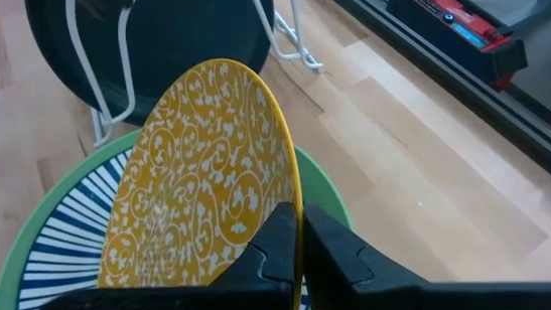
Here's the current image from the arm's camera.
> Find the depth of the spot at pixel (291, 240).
0.077 meters
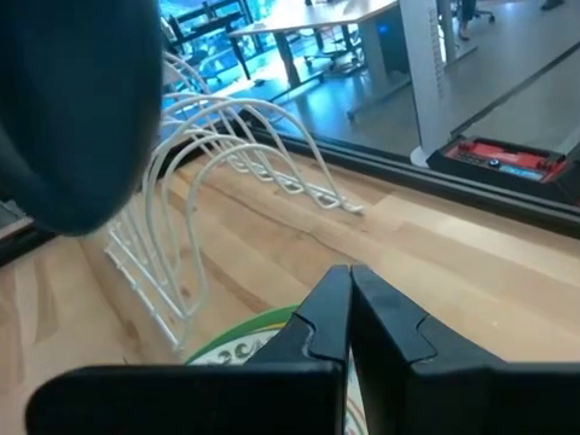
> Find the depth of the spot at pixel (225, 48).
3.759 meters
